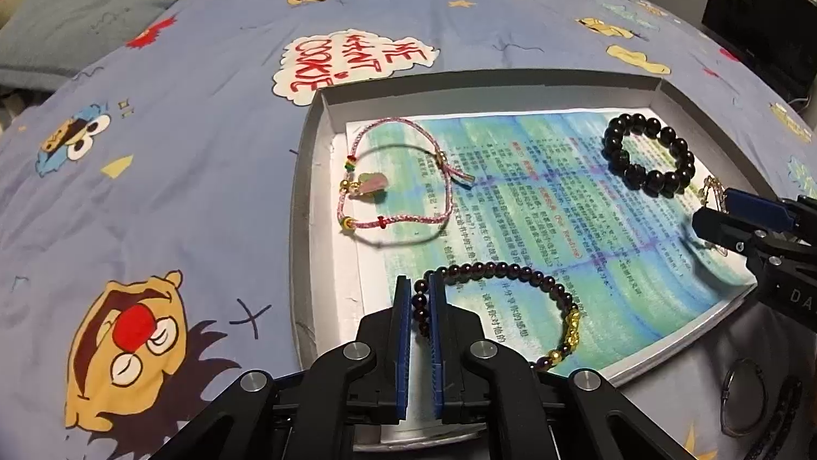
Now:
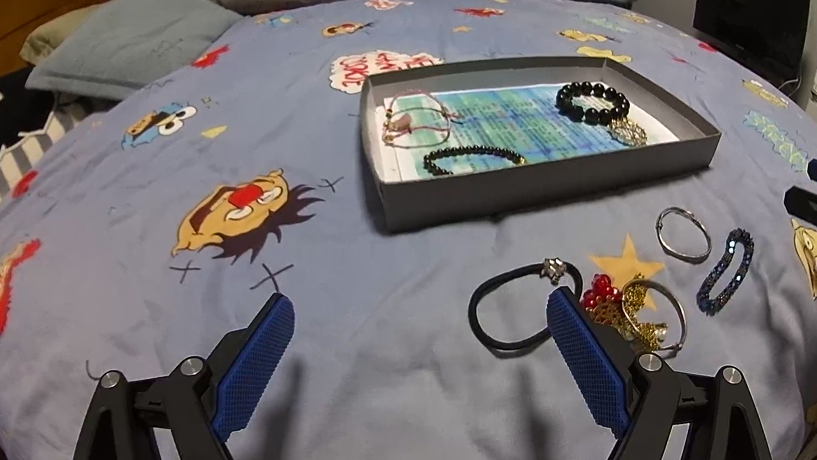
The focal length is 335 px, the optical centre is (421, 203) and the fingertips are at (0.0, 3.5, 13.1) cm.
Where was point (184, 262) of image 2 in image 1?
[79, 456]
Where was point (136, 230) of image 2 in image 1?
[28, 342]
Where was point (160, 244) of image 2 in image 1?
[53, 388]
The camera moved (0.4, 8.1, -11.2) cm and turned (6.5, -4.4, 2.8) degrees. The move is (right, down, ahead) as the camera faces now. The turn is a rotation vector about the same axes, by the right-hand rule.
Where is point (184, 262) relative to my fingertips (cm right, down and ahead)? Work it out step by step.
In image 1: (79, 456)
Lens distortion: too large to triangulate
Depth by eye ≈ 15.7 cm
Right of the camera ≈ -13.7 cm
Down from the camera ≈ 3.4 cm
Offset = (right, down, depth) - fingertips = (-13.7, 3.4, 15.7) - (0.0, 3.5, 13.1) = (-13.7, -0.1, 2.6) cm
Would the fingertips close on that exact spot? no
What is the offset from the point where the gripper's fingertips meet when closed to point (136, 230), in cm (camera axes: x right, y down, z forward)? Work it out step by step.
In image 1: (28, 342)
Lens distortion: too large to triangulate
Depth by eye ≈ 19.0 cm
Right of the camera ≈ -22.2 cm
Down from the camera ≈ 2.0 cm
Offset = (right, down, depth) - fingertips = (-22.2, 2.0, 19.0) - (0.0, 3.5, 13.1) = (-22.2, -1.5, 5.9) cm
Would the fingertips close on that exact spot? no
